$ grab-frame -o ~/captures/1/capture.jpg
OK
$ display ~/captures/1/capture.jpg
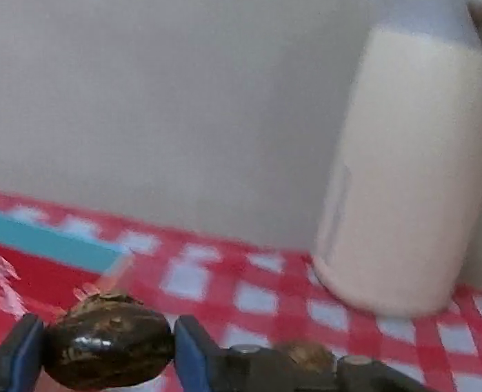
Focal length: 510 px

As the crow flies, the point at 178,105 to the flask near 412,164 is 9.6 in.
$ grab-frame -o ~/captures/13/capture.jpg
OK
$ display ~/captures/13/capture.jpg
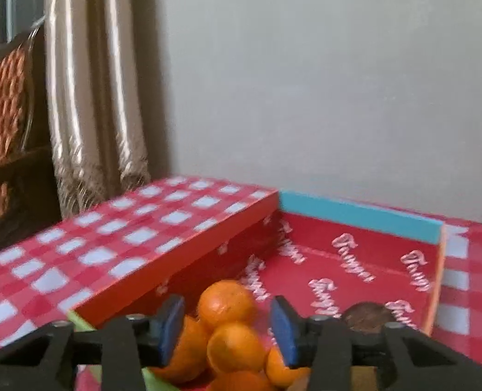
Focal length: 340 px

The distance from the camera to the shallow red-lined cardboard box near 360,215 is 11.8 in.
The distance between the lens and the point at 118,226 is 16.4 in.
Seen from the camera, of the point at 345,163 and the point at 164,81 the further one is the point at 164,81.
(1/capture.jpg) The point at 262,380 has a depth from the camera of 3.4 in.
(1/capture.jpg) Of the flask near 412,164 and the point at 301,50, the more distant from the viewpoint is the point at 301,50.
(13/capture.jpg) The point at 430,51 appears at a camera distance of 15.8 in.
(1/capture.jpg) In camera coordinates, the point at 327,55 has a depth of 18.6 in.
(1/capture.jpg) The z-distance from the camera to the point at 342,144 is 15.7 in.
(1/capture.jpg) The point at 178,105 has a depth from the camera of 19.7 in.
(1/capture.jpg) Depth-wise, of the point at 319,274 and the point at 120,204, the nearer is the point at 319,274.
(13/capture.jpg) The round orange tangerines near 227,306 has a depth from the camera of 8.3 in.
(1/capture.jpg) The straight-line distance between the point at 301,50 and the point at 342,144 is 4.9 in.
